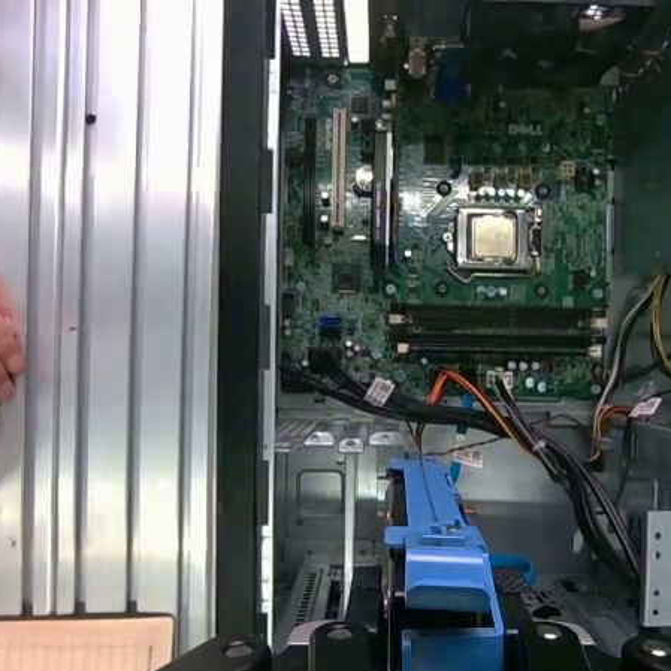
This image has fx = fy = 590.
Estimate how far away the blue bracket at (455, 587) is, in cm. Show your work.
True span ≈ 1.9 cm
Endpoints: (405, 593), (494, 583)
Apparent span = sqrt((494 - 405)^2 + (593 - 583)^2) = 90 px
Depth = focal length * true span / apparent span = 590 * 1.9 / 90 = 12.5 cm
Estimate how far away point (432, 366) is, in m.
0.442
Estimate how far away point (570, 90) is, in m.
0.445
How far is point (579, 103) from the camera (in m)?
0.446
